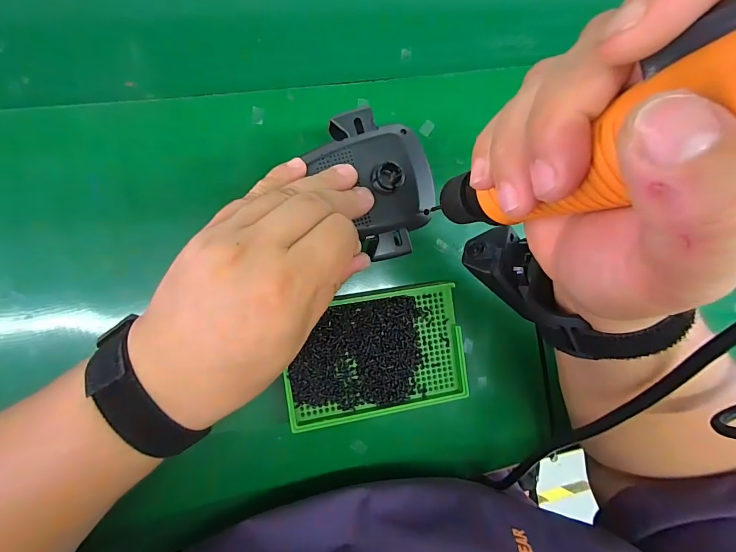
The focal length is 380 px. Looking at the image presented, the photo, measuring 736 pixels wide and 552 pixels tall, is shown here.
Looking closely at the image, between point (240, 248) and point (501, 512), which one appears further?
point (501, 512)

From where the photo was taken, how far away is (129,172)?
27.9 centimetres

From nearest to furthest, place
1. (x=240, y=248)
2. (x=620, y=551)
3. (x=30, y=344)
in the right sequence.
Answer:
(x=240, y=248), (x=620, y=551), (x=30, y=344)

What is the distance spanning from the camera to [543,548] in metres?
0.212

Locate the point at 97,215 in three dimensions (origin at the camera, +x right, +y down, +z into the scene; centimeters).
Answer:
(-19.6, -4.4, 27.6)

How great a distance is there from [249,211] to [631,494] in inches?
11.43

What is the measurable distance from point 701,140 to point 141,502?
1.145 feet

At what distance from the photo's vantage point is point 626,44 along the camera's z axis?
91 millimetres

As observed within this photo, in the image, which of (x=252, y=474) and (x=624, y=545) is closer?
(x=624, y=545)

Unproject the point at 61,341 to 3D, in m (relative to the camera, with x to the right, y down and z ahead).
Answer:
(-0.222, 0.048, 0.276)

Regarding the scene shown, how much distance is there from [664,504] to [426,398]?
0.153 meters

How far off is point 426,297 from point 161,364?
190 mm

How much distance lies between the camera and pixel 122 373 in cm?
17.7

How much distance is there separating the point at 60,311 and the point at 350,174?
9.12 inches

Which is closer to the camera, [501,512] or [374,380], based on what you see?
[501,512]

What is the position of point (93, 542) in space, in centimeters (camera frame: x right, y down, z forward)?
(-18.2, 17.7, 25.3)

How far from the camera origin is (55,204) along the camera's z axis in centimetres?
26.9

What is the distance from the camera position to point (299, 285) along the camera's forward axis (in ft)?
0.562

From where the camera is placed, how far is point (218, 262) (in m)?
0.170

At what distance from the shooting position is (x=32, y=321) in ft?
0.886

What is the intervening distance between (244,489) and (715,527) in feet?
0.971

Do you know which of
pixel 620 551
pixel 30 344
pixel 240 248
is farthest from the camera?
pixel 30 344

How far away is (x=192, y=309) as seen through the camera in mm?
172
